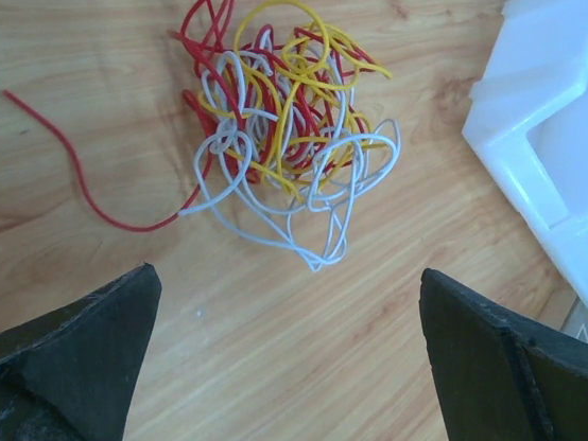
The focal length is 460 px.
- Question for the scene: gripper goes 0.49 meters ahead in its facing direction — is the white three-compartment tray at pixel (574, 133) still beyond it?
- No.
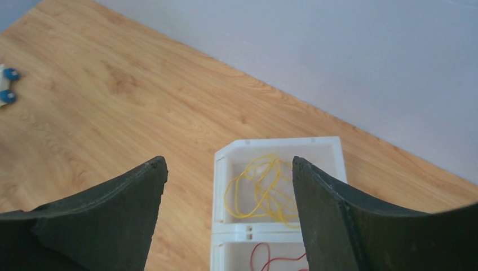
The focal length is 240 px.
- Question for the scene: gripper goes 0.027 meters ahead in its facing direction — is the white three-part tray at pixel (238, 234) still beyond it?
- No.
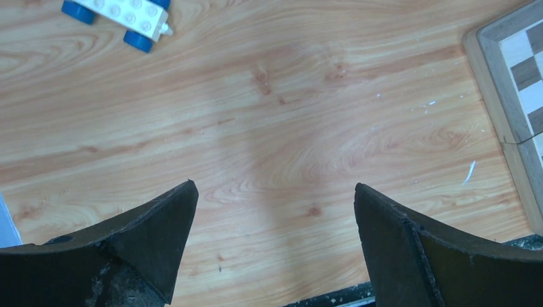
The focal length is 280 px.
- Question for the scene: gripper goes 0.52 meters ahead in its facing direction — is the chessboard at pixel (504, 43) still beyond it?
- No.
